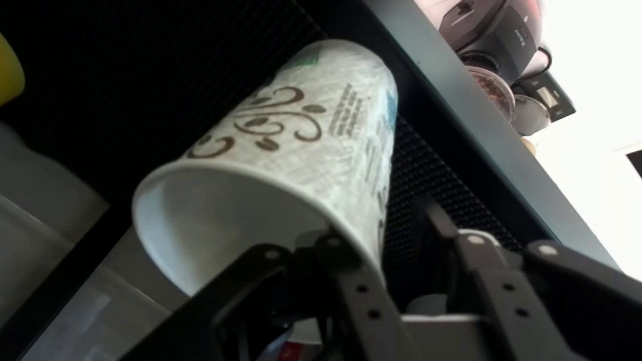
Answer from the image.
Q1. Is point (14, 247) nearer to the camera than the bottom shelf at (452, 92), or the other way round?
A1. bottom shelf at (452, 92)

Q2. What's the range from the camera to point (4, 249) in cm? Leave out the unit.
A2. 34.9

Q3. the depth at point (505, 199) in cm? Leave out the unit.
A3. 23.4

Q4. the depth at point (32, 315) in cm? Leave out the unit.
A4. 34.5

Q5. Need depth of point (513, 211) from the camera. Give it in cm. Leave out the unit.
A5. 23.9

Q6. Can you measure point (513, 211) to the bottom shelf at (452, 92) in cm? Leave out the unit.
A6. 7.7

Q7. Quick one: depth of point (20, 291) in cm? Leave out the unit.
A7. 34.8

Q8. Point (219, 95) is less than 20 cm from camera, true?
A8. no

